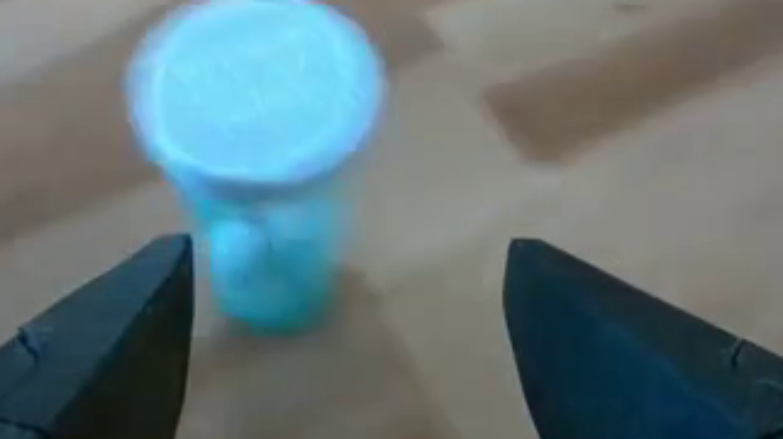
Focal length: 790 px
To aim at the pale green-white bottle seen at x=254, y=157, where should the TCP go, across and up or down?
Left: 1.4 cm; up: 2.2 cm
